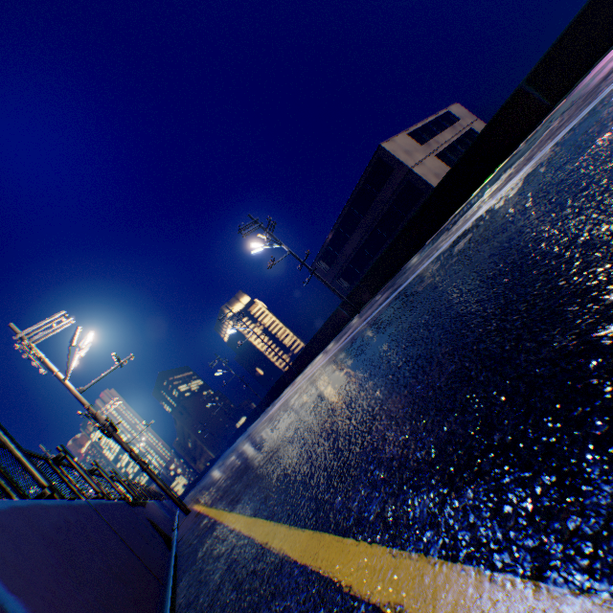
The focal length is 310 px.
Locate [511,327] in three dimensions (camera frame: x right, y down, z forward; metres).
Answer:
(0.88, 0.09, 1.32)

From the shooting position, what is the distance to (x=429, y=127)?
31172 mm

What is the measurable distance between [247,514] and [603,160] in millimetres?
3890

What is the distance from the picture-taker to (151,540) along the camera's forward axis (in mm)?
4926

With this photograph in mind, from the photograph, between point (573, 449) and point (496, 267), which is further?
point (496, 267)

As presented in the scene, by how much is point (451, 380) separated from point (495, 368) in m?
0.26

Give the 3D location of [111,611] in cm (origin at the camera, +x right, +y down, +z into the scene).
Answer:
(-120, 188, 189)

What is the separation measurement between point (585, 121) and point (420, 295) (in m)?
2.68

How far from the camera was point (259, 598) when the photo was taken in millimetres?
1392

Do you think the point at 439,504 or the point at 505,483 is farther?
the point at 439,504

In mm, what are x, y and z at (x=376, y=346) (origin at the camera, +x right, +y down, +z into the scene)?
(904, 510, 3936)

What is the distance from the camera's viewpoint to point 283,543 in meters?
1.63

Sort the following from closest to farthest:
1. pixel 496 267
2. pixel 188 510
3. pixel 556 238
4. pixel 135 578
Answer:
pixel 556 238, pixel 496 267, pixel 135 578, pixel 188 510

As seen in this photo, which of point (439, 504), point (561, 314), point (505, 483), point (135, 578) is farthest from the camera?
point (135, 578)

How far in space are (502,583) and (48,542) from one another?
8.41 ft

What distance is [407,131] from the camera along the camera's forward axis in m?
26.3

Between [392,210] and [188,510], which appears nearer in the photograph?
[188,510]

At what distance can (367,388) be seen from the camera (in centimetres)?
266

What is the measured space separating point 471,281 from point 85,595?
327 centimetres

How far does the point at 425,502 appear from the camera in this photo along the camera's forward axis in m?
0.94

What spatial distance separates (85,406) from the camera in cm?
1066

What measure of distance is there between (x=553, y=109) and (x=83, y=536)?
46.7 feet

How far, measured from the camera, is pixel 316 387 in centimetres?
649
